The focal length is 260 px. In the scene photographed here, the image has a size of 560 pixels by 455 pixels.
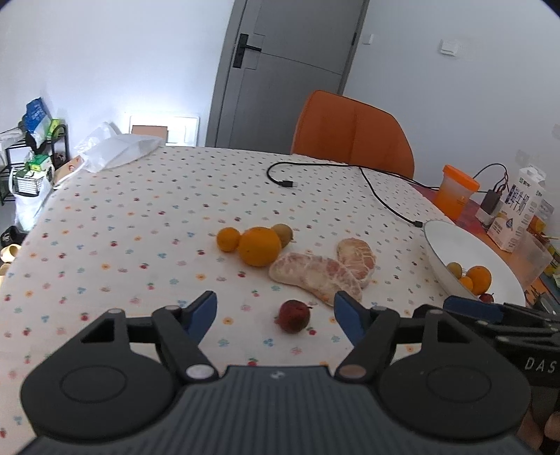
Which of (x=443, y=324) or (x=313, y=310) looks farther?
(x=313, y=310)

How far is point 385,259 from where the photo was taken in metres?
0.310

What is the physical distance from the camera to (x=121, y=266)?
0.202 m

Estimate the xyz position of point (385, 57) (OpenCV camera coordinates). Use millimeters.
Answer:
(656, -1079, 1224)

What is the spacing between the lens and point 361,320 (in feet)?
0.349

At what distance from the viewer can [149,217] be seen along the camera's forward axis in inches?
10.52

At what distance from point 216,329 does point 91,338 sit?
0.119 meters

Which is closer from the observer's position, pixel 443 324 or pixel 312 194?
pixel 443 324

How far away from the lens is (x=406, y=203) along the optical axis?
1.650ft

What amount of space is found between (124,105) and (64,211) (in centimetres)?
150.6

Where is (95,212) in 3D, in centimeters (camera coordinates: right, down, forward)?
(-21.3, -2.6, 24.9)

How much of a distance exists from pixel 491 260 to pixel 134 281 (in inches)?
20.02

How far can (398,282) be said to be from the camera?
278mm

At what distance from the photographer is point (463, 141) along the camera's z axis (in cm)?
86.1

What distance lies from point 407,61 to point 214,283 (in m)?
1.518

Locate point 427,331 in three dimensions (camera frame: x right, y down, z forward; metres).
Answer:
(0.051, 0.034, 0.074)

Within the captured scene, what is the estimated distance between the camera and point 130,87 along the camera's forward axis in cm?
123.8

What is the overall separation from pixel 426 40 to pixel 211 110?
1357 mm

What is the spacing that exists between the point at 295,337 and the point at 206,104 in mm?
1650

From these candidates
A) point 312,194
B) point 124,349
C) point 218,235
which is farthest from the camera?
point 312,194

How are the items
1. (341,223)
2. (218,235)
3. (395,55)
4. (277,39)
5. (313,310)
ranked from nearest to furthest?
1. (313,310)
2. (218,235)
3. (341,223)
4. (395,55)
5. (277,39)

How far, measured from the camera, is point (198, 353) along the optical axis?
68mm
